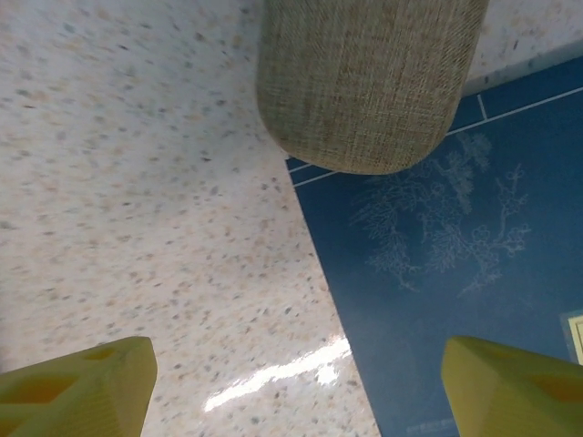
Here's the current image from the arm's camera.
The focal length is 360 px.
- Which half of the photo, right or left, would you crop off to get rid of the book?
- Right.
- With x growing to the right, is centre_x minus the book's x less than zero?
- Yes.
